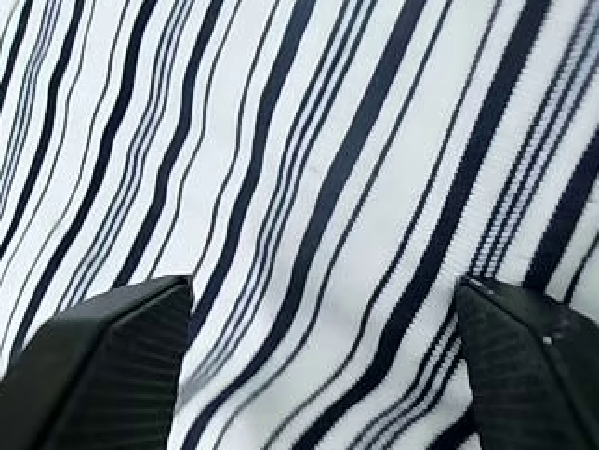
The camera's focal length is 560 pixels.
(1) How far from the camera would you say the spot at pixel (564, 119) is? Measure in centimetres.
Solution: 8.5
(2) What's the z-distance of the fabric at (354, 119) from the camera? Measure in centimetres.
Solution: 10.7
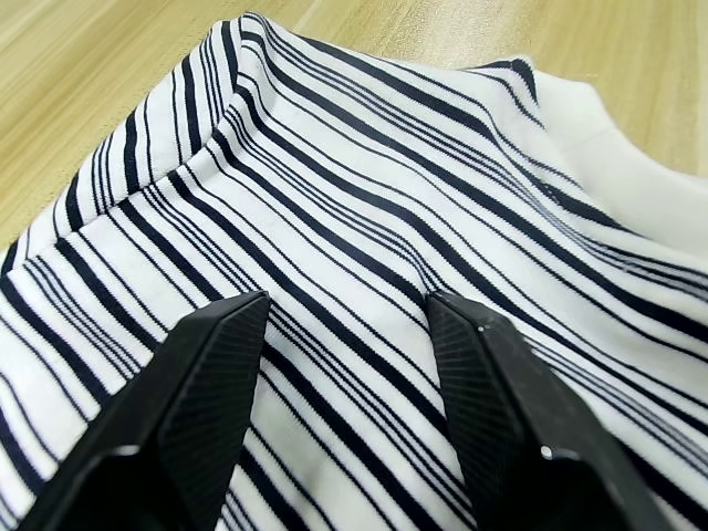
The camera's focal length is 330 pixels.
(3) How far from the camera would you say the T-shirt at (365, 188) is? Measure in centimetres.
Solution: 11.8
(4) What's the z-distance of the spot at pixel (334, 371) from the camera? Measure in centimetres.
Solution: 9.2
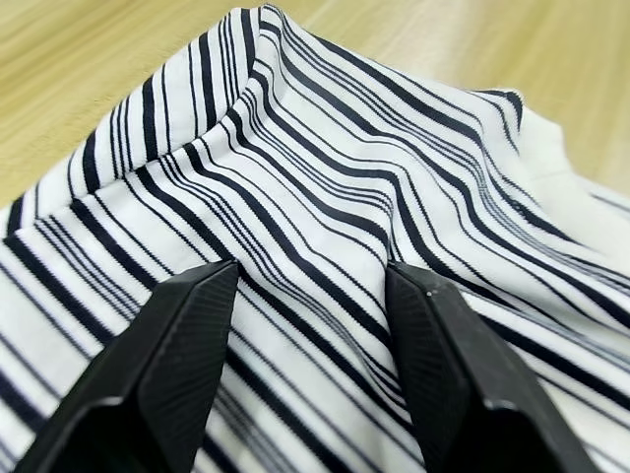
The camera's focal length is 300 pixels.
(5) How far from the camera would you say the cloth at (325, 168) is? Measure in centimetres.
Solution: 11.6
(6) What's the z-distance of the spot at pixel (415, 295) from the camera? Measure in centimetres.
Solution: 7.0
